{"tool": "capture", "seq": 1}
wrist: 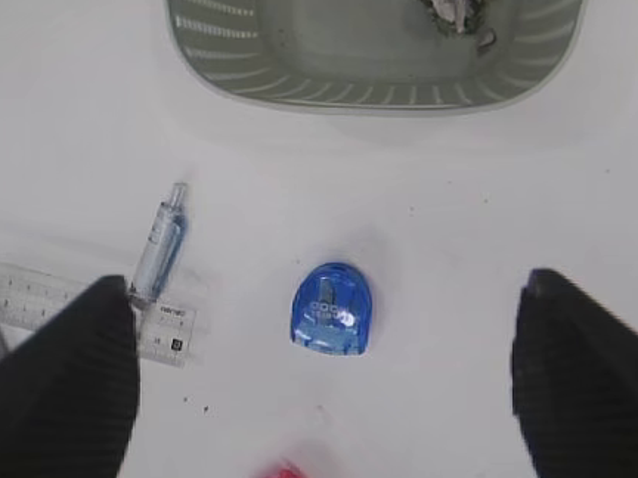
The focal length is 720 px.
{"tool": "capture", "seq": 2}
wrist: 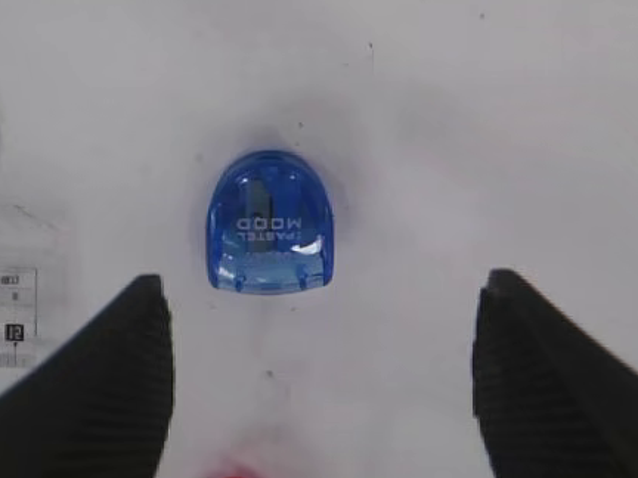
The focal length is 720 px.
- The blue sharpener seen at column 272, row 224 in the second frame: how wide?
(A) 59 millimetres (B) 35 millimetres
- (B)
